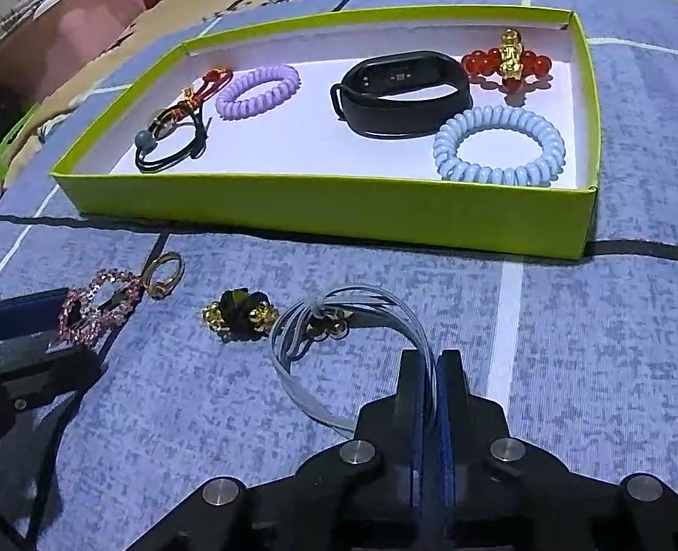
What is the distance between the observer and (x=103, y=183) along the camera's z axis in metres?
0.196

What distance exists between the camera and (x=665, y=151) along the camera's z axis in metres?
0.146

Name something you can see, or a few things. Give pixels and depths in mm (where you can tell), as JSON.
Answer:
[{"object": "black band", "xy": [400, 93]}, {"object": "grey cord bracelet", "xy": [327, 339]}, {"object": "pink beaded keychain", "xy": [98, 307], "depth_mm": 178}, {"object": "light blue coil tie", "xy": [497, 147]}, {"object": "red bead charm", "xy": [507, 62], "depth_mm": 173}, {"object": "green tray", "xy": [322, 207], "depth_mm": 153}]

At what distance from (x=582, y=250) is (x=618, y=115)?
9.4cm

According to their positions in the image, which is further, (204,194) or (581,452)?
(204,194)

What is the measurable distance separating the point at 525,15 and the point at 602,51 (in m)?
0.056

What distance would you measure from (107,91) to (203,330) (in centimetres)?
34.8

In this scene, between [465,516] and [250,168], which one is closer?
[465,516]

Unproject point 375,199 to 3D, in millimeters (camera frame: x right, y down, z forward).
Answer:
(11, -24, 140)

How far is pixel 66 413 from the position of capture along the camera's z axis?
0.154m

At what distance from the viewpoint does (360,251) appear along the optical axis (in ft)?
0.525

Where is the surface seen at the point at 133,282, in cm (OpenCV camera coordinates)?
(-9.4, 0.4, 18.4)

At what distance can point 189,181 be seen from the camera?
16.8 cm

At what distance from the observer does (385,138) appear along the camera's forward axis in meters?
0.195

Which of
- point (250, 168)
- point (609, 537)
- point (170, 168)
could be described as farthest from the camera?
point (170, 168)

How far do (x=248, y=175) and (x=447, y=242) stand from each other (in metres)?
0.074

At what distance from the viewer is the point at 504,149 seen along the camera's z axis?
0.559 ft

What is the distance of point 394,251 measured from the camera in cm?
15.6
